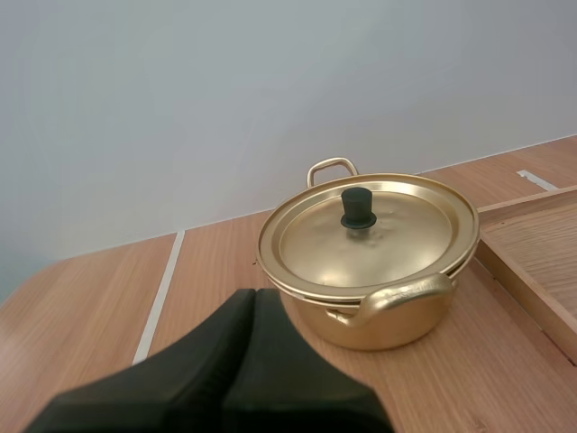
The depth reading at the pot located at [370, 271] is two hundred twenty-seven millimetres.
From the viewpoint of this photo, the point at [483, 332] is two hundred fifty-five millimetres away.
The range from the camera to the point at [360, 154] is four hundred seventy millimetres.
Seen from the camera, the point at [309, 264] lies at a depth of two hundred forty-nine millimetres.
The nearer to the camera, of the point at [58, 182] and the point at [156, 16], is the point at [156, 16].
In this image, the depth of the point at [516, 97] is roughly four hundred fifty millimetres.
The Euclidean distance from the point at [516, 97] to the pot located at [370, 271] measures three hundred seventy-seven millimetres.
